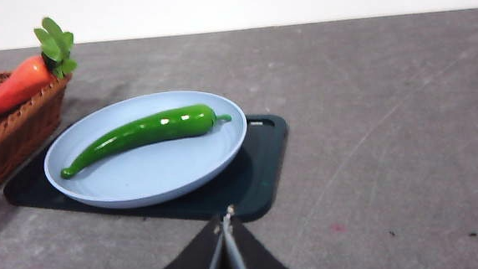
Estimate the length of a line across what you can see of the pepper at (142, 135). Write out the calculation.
True size ≈ 14.5 cm
Opposite edges: (76, 157), (214, 112)
Size in the image = √((214 - 76)² + (157 - 112)²) = 145 px
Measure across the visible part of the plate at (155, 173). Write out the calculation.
True size ≈ 18.9 cm
Opposite edges: (46, 175), (246, 125)
Size in the image = √((246 - 46)² + (175 - 125)²) = 206 px
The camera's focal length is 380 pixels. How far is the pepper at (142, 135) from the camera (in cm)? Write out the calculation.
Distance from the camera = focal length · true size / size in the image = 380 · 14.5 / 145 = 38.0 cm
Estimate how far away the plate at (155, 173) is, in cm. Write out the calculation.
Distance from the camera = focal length · true size / size in the image = 380 · 18.9 / 206 = 34.9 cm
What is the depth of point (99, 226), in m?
0.32
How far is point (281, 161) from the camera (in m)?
0.36
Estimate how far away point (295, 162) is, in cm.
35.5
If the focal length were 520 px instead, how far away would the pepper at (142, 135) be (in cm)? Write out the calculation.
Distance from the camera = focal length · true size / size in the image = 520 · 14.5 / 145 = 52.0 cm
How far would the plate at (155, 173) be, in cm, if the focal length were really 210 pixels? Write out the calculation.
Distance from the camera = focal length · true size / size in the image = 210 · 18.9 / 206 = 19.3 cm
